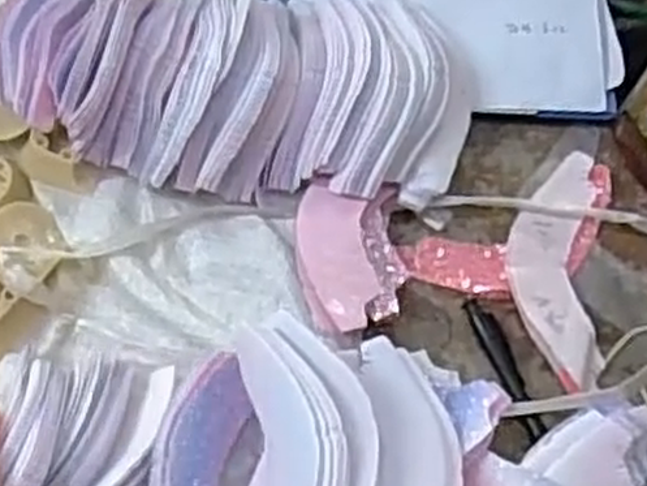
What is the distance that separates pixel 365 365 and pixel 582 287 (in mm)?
130

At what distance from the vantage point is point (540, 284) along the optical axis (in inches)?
21.23

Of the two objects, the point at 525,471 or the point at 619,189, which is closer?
the point at 525,471

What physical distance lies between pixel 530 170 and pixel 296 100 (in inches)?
5.43

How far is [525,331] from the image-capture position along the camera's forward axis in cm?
53.5

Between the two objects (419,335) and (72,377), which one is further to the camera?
(419,335)

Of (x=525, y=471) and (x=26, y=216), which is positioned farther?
(x=26, y=216)

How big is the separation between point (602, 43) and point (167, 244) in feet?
0.90

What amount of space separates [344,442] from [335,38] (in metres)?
0.23

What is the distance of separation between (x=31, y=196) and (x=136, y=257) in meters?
0.07

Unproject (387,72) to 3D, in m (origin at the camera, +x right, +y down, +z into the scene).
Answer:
(0.034, -0.091, 0.542)

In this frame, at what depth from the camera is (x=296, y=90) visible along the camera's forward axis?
55.1 cm

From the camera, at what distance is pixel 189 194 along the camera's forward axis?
0.55m

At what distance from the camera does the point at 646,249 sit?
0.56 metres

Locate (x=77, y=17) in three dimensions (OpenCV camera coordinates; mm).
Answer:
(-135, -123, 541)

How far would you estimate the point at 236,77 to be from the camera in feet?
1.74

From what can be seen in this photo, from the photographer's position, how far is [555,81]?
580 millimetres

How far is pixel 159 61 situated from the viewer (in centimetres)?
53.7

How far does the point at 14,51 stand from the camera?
1.757 feet

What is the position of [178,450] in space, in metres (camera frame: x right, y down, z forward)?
(-0.066, 0.094, 0.464)

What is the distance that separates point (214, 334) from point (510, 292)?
0.514 feet
